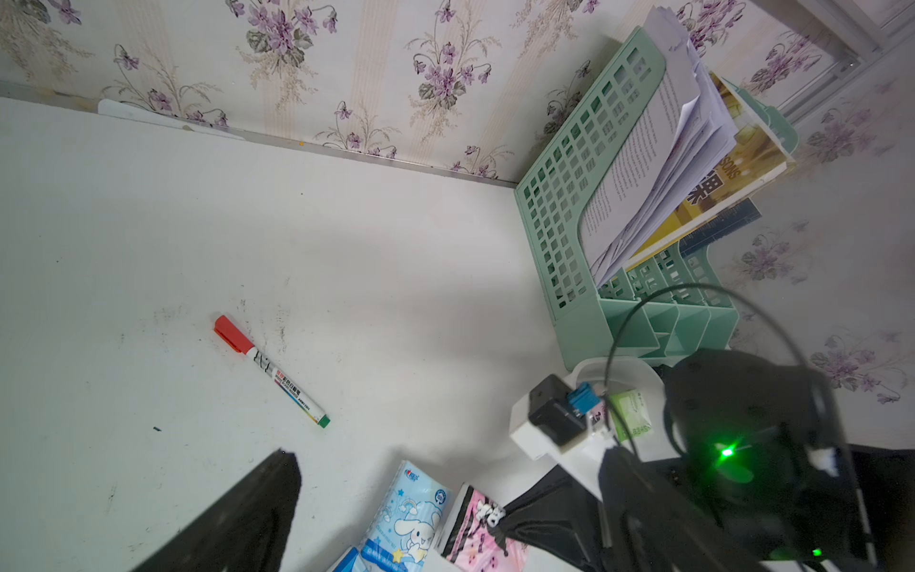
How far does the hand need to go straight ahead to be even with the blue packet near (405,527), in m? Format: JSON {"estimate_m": 0.095}
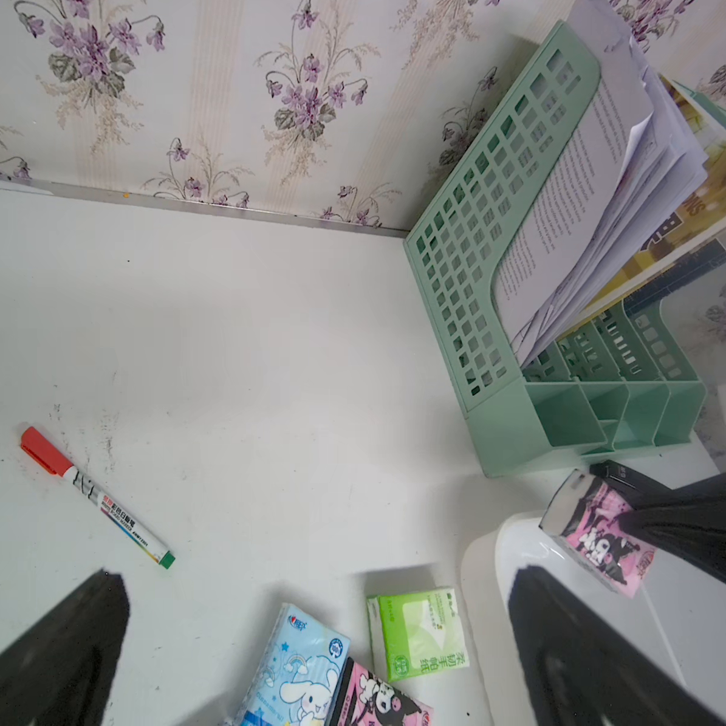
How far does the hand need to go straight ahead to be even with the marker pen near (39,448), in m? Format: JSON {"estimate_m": 0.179}
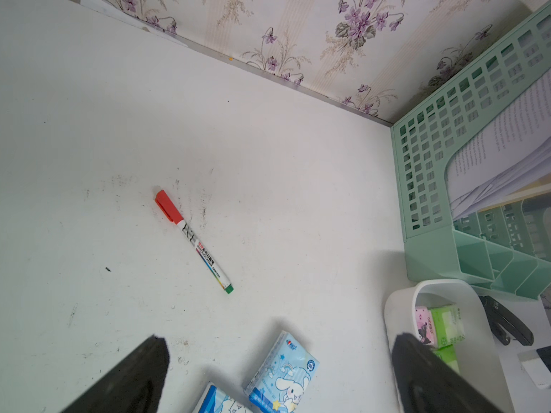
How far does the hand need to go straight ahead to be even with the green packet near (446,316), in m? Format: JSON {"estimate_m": 0.206}
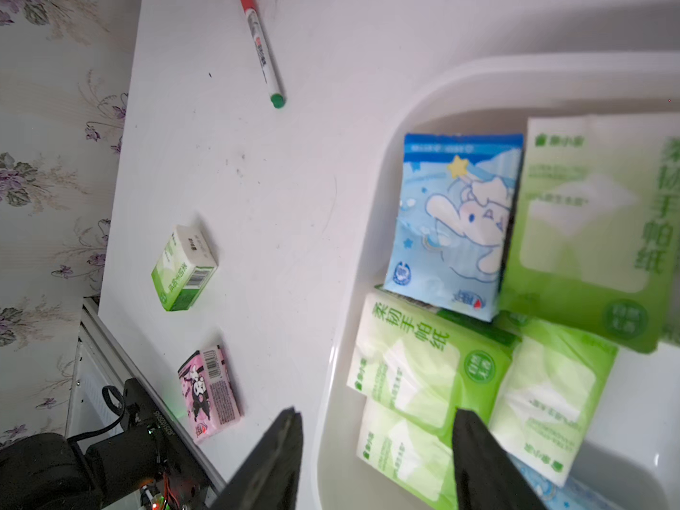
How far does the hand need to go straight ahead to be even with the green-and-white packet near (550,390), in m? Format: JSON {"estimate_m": 0.039}
